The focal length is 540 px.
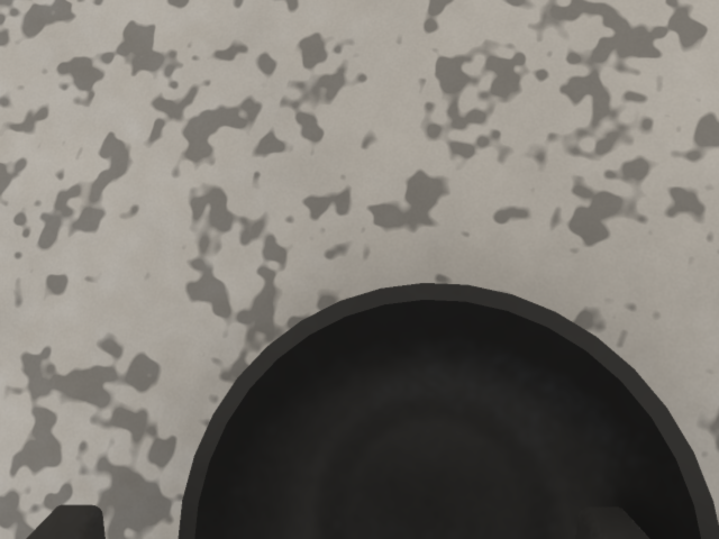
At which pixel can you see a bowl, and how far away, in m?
[440,429], 0.113 m

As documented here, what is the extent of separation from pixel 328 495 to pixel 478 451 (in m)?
0.033

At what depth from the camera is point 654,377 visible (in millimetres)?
114

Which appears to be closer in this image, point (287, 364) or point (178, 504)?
point (287, 364)

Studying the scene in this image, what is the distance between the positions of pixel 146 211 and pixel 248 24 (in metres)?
0.055

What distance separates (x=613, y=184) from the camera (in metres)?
0.122

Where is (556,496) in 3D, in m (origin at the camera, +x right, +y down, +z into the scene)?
(0.039, 0.045, 0.108)

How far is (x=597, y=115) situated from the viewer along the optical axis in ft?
0.409

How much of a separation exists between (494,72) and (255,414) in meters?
0.095

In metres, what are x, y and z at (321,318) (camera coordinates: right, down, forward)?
(-0.007, 0.009, 0.097)

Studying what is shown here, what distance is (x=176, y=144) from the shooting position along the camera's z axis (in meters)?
0.136

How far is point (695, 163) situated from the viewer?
0.120m

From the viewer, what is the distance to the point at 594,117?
125 mm

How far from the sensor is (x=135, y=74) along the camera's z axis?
5.54 inches

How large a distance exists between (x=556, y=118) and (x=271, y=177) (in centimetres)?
6.9

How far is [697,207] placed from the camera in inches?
4.68

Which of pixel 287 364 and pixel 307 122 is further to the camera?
pixel 307 122
